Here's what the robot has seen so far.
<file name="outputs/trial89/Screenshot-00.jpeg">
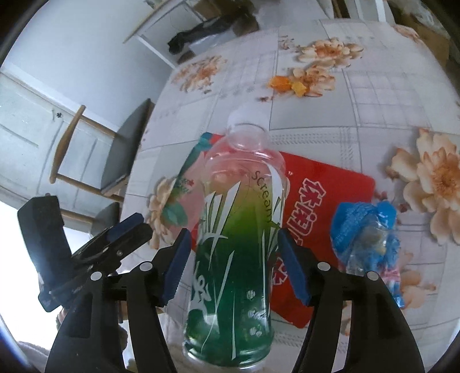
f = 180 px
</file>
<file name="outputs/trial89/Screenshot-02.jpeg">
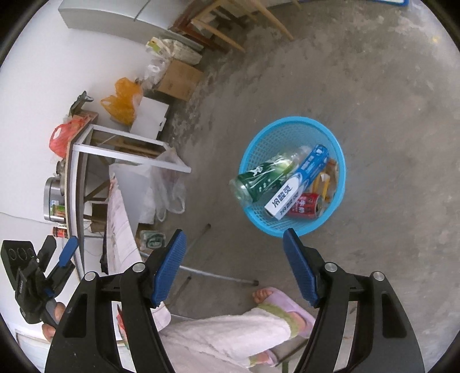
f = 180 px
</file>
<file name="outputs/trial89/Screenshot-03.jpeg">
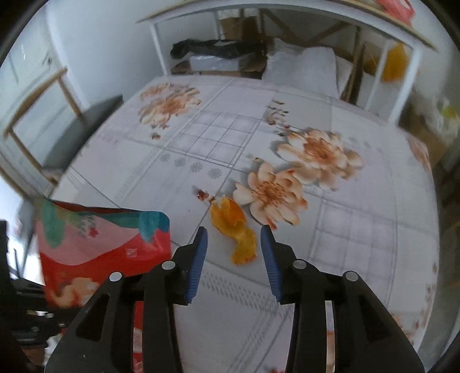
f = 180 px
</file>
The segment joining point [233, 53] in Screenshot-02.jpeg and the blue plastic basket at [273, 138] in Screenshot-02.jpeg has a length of 90.4 cm.
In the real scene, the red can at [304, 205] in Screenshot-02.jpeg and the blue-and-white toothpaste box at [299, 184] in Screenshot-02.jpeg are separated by 5.2 cm, point to point.
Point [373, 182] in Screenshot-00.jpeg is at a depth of 11.3 cm.
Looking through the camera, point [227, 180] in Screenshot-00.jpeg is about 11.0 cm away.
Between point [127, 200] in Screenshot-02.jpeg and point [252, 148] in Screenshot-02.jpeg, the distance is 124.8 cm.
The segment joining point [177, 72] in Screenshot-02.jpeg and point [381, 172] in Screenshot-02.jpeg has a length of 133.7 cm.
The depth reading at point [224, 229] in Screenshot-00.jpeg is 10.3 cm.
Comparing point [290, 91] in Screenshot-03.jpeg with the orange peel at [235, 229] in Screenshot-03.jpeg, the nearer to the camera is the orange peel at [235, 229] in Screenshot-03.jpeg.
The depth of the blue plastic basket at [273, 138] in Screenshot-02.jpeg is 41.2 cm.
